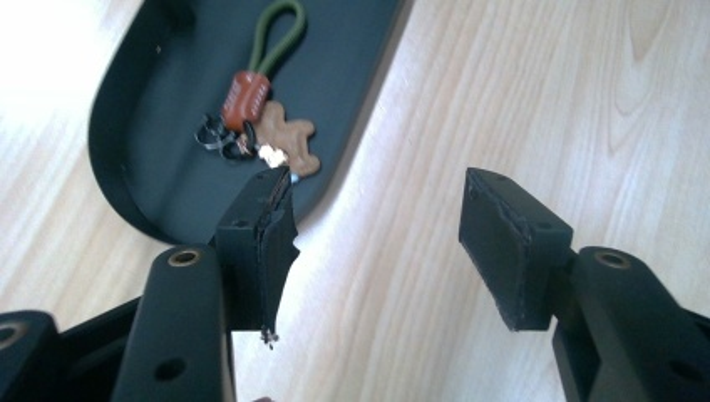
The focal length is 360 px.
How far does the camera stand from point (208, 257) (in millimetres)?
76

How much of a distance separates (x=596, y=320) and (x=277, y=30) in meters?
0.261

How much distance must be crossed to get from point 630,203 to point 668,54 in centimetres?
11.1

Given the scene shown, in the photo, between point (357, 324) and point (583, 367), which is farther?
point (357, 324)

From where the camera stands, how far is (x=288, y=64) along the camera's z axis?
25.4cm

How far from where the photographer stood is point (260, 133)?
243 mm

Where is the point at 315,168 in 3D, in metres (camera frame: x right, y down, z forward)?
(-0.026, -0.022, 0.238)

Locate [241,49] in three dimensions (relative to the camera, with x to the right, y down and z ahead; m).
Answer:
(-0.080, -0.108, 0.256)

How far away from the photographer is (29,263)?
0.766 ft

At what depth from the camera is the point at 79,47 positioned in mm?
260

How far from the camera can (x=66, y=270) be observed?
0.763 feet

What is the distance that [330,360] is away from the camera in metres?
0.222

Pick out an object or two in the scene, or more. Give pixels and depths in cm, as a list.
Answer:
- black tray [134, 180]: 24.2 cm
- keychain [260, 126]: 24.3 cm

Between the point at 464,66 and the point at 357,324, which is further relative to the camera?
the point at 464,66

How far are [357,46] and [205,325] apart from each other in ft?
0.779

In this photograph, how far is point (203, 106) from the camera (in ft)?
0.820

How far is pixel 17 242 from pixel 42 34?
5.89 inches

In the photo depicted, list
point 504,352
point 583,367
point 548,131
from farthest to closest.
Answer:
point 548,131, point 504,352, point 583,367
